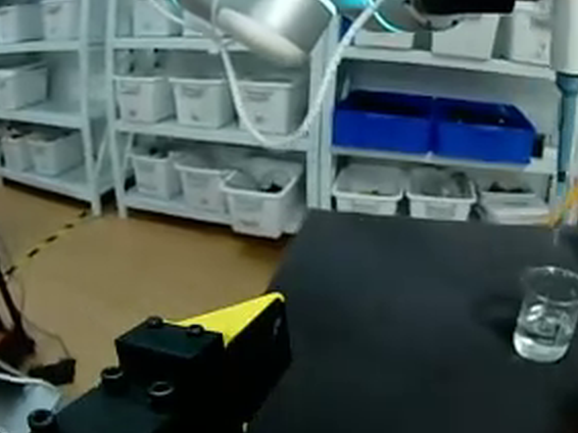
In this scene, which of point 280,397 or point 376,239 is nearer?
point 280,397

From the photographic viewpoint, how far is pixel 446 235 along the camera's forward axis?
61.6cm

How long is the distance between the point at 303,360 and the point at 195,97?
175.8 centimetres

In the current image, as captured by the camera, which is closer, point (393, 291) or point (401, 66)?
point (393, 291)

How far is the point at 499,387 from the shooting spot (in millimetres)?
344

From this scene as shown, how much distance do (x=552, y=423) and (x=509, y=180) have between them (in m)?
2.108

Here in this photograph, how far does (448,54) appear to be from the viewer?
149.4 centimetres

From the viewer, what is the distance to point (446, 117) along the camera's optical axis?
1861mm

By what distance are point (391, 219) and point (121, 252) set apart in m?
1.737

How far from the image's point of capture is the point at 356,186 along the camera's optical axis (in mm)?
2010

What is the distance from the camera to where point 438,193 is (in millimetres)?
2007

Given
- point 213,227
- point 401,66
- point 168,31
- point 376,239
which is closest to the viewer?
point 376,239

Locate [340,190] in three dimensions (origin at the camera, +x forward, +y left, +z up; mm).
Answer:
(1976, -235, 118)

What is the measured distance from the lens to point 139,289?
180.5 centimetres

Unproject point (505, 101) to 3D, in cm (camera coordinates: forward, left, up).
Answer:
(200.1, -112.5, 60.7)

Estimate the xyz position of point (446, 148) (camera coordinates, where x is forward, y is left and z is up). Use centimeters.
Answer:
(163.1, -62.8, 27.4)

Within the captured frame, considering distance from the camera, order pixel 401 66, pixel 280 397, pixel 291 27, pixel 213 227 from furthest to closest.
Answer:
pixel 213 227, pixel 401 66, pixel 291 27, pixel 280 397

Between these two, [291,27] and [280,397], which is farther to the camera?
[291,27]

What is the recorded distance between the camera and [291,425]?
33.9cm

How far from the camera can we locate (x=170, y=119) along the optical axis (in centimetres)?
213.5

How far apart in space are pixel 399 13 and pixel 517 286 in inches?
14.31

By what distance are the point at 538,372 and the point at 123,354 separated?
392mm

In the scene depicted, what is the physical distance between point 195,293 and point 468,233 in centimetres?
138.0
